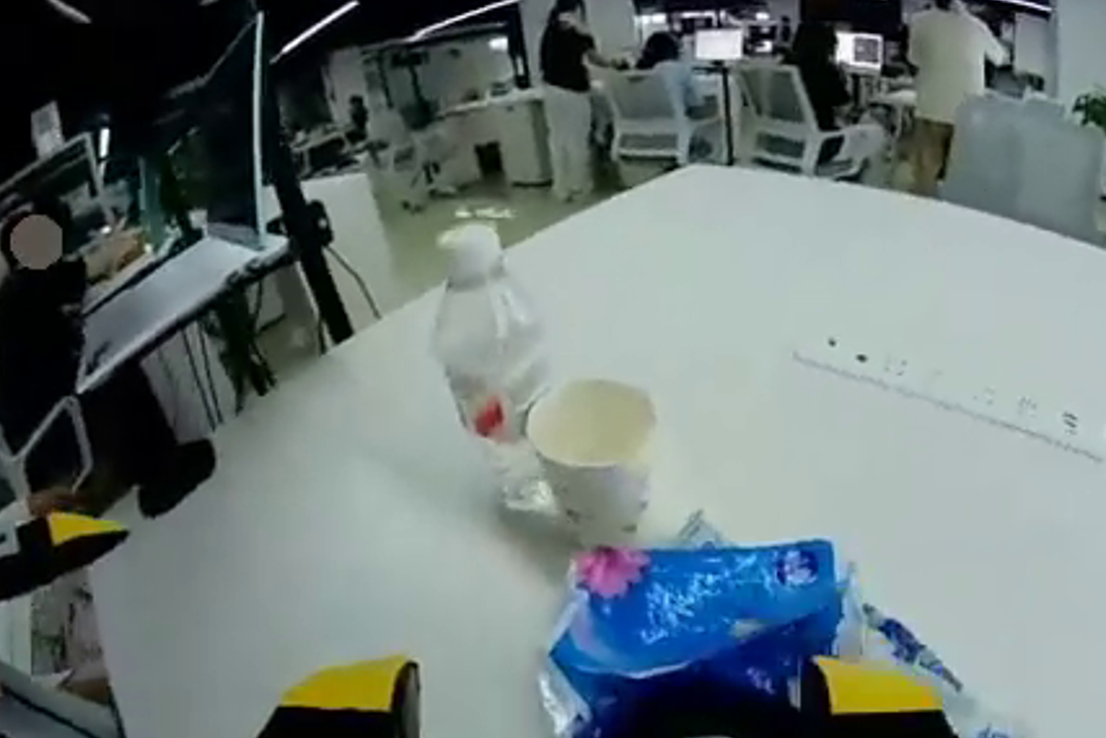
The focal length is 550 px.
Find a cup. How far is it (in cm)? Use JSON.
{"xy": [589, 431], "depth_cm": 28.5}
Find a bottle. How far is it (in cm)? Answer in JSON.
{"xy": [485, 335], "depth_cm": 27.2}
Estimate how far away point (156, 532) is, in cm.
37.3
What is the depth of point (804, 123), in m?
2.122
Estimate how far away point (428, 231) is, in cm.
348.8
